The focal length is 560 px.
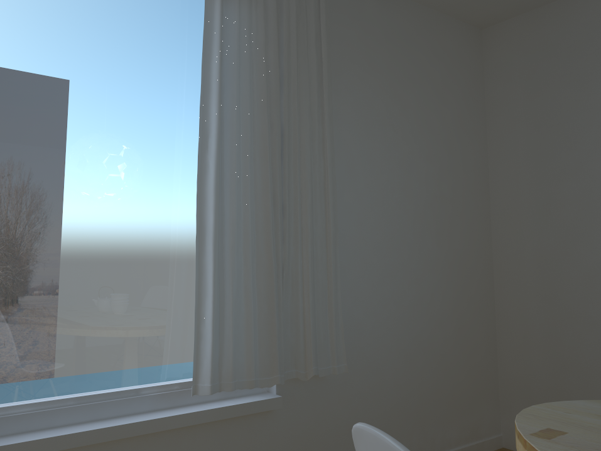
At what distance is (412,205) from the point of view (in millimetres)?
3180

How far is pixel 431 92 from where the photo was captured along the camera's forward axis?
132 inches

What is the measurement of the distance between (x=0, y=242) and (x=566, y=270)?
2894 mm

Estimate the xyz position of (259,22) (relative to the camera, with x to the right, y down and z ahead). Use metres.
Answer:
(-0.19, -0.93, 2.51)

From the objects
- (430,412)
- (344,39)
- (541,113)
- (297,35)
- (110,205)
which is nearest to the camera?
(110,205)

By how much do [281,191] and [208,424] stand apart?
1.03 meters

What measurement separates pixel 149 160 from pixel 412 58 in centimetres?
176

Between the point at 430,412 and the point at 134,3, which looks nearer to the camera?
the point at 134,3

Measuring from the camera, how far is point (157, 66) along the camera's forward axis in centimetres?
237

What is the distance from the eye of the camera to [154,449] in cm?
218

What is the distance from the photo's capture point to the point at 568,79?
3.24m

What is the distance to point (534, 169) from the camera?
11.2ft

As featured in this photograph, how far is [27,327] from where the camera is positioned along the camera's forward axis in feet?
6.61

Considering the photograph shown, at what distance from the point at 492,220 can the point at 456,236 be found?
385 millimetres

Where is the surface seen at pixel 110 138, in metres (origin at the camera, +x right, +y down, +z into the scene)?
(-0.77, -0.35, 2.23)

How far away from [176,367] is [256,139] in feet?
3.38

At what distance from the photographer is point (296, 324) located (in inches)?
99.3

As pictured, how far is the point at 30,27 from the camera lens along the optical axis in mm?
2059

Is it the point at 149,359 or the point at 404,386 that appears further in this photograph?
the point at 404,386

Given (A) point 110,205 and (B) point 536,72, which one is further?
(B) point 536,72

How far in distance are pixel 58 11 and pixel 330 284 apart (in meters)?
1.66

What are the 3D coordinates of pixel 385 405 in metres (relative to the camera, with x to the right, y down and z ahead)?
(0.44, 0.93, 2.95)

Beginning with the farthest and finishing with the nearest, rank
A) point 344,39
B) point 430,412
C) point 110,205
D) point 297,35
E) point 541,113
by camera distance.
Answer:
point 541,113 → point 430,412 → point 344,39 → point 297,35 → point 110,205
